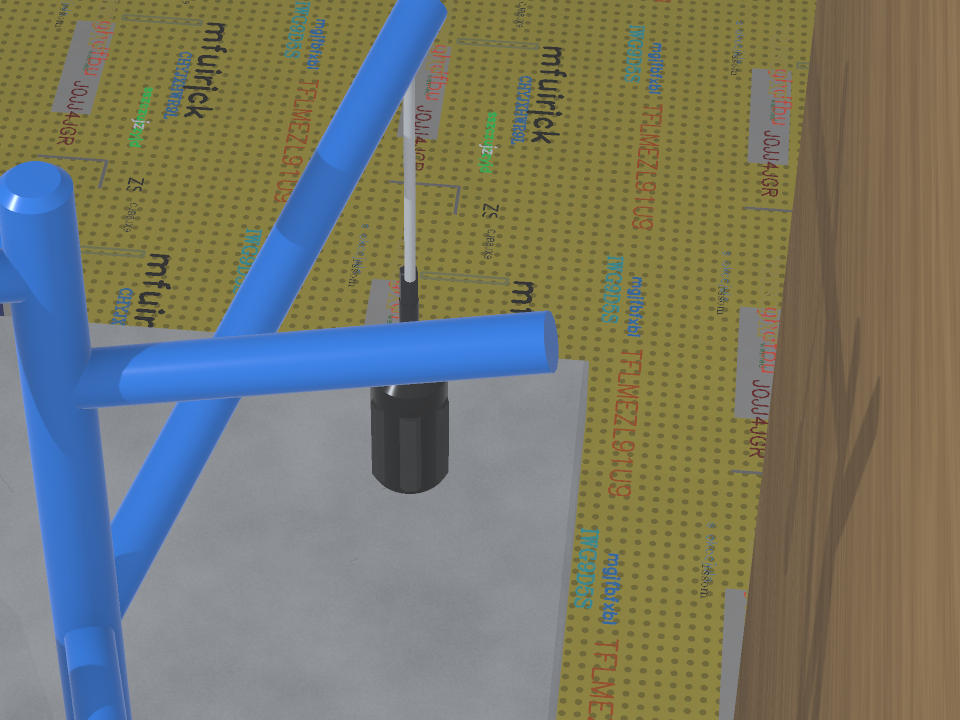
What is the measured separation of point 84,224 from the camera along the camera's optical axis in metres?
2.501

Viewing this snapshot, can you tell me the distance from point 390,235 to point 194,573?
145.2 centimetres

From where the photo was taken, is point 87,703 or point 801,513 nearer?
point 87,703

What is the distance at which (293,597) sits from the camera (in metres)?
1.049

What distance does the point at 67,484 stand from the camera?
1.923ft

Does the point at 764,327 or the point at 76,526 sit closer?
the point at 76,526

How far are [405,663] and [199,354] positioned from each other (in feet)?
1.567

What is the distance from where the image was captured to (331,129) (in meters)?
0.674

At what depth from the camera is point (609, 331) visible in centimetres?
242.3

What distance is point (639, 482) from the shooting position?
231.1 cm

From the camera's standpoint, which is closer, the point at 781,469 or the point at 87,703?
the point at 87,703

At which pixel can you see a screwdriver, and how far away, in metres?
[410, 422], 0.769 metres

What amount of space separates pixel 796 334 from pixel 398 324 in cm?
43.3

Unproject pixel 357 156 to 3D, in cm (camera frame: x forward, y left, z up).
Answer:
(67.2, 2.7, 4.4)

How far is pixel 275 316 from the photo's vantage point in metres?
0.655

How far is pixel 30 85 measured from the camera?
2.621 metres

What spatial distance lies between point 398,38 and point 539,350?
6.12 inches

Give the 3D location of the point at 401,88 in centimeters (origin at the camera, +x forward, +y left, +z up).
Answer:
(68.1, 1.7, 6.0)
